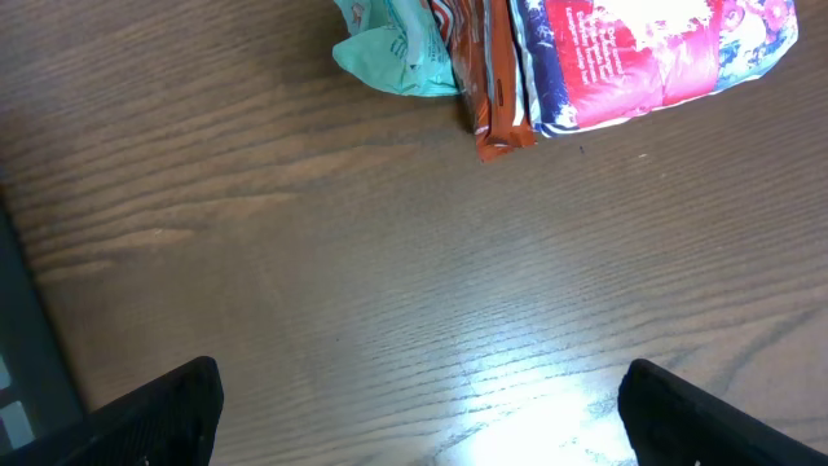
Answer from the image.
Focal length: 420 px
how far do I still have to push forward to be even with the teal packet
That'd be 6.8 in.
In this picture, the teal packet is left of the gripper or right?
Left, judging by the image.
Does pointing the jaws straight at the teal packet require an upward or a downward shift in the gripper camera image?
Direction: up.
